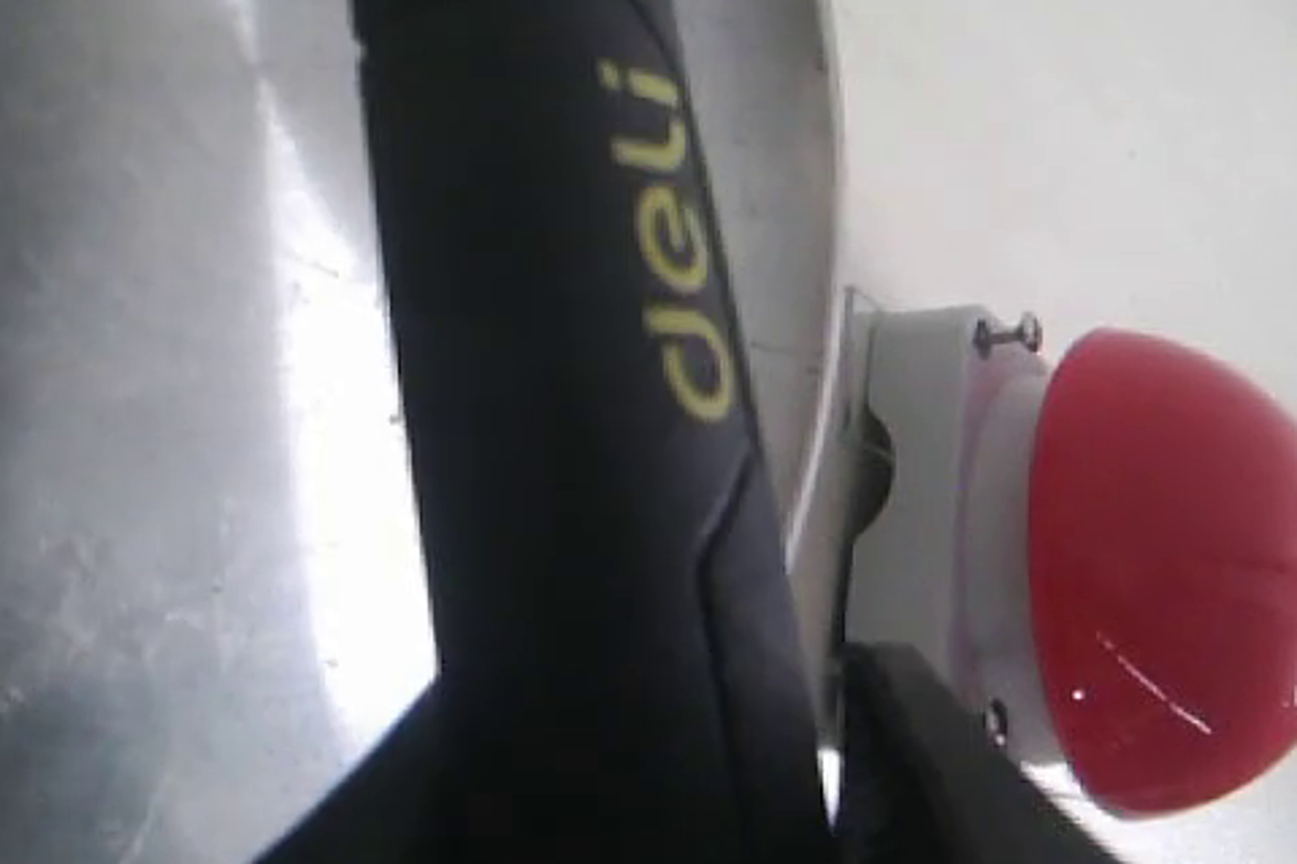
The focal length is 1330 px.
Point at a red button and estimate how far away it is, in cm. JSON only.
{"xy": [1192, 575], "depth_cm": 22.2}
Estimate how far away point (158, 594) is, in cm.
12.8
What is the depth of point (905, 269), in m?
0.271
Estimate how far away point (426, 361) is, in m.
0.082
